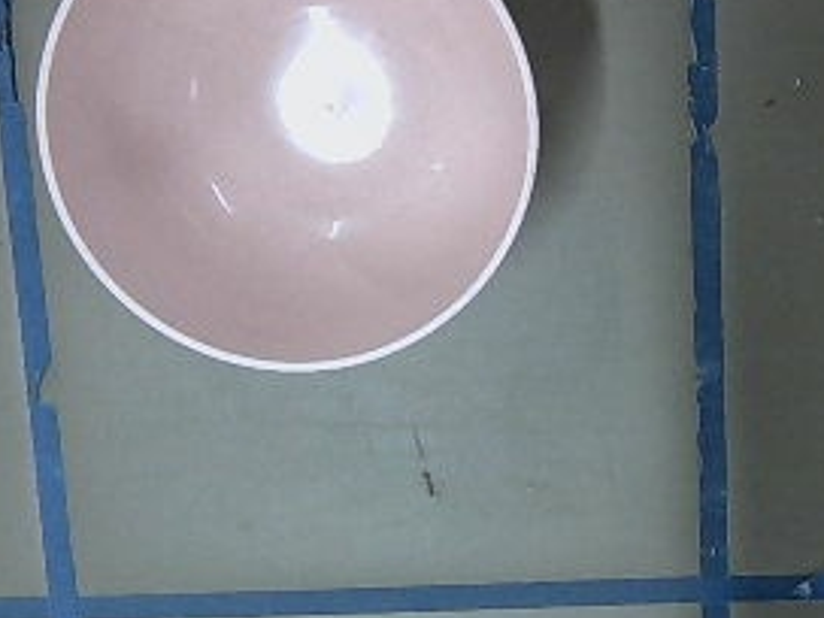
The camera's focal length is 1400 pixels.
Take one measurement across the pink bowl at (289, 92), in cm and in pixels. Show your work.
Actual span ≈ 14.8 cm
Edge pixels: (37, 121), (537, 121)
Span in pixels = 537 - 37 = 500 px
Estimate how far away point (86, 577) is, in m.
0.517
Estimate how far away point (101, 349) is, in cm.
50.2
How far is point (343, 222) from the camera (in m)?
0.481
